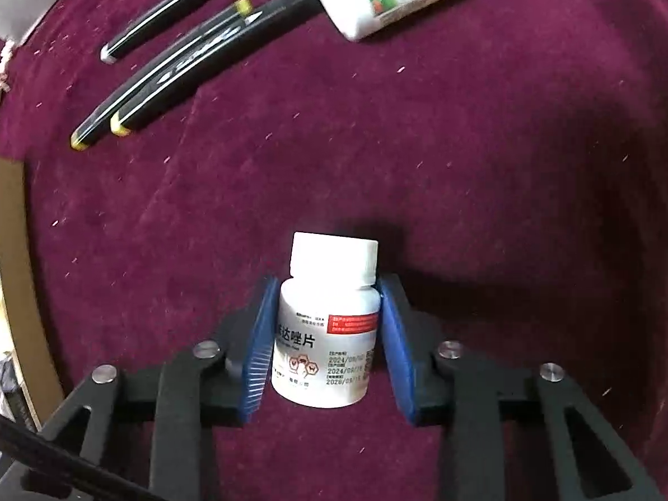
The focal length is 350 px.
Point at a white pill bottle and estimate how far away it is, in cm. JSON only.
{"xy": [326, 336], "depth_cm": 9.7}
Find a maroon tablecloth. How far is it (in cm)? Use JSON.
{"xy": [539, 168], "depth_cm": 11.2}
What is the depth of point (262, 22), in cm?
14.3
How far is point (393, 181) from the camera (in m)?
0.129
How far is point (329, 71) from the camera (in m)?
0.142
